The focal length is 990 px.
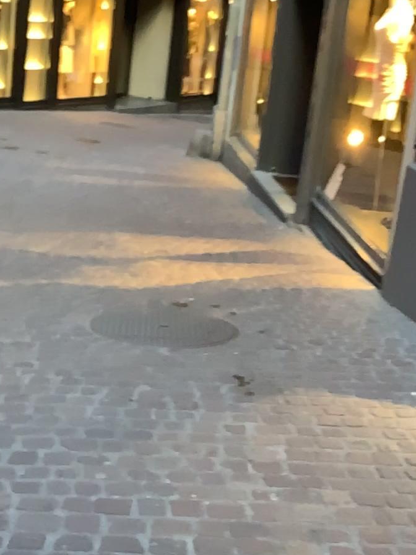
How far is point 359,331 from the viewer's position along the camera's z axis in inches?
192

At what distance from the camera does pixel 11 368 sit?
3862mm

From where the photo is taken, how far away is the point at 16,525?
2.60m

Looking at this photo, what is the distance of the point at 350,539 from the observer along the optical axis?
8.74 feet

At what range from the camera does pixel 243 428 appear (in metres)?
3.43

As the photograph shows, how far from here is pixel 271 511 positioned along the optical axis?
110 inches
